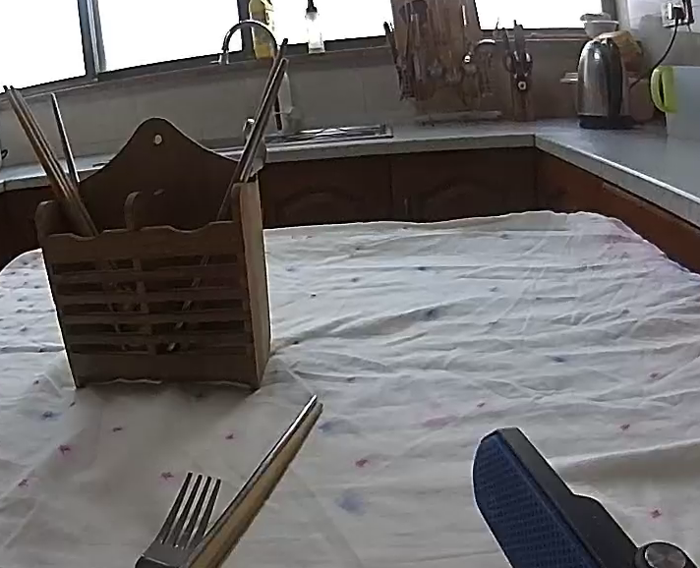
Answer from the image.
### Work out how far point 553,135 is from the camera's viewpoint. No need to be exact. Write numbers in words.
Fifty-two inches

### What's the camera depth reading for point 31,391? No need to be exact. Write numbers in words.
Sixteen inches

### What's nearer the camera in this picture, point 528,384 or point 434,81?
Point 528,384

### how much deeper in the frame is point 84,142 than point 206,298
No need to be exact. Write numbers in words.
Sixty-six inches

